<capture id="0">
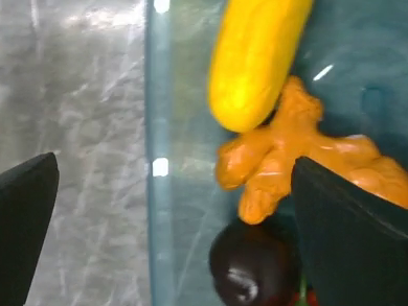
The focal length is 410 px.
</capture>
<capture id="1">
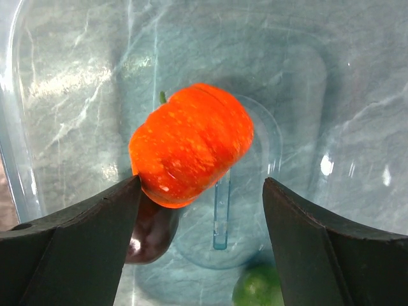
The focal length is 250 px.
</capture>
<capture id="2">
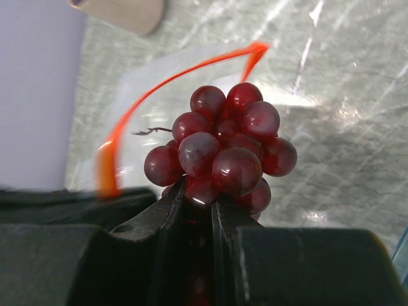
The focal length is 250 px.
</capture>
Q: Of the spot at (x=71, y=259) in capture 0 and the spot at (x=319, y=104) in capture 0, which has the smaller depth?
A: the spot at (x=319, y=104) in capture 0
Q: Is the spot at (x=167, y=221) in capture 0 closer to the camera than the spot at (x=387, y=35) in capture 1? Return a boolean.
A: false
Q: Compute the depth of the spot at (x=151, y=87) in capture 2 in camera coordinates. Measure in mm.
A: 423 millimetres
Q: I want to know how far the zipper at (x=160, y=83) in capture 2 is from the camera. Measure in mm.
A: 410 millimetres
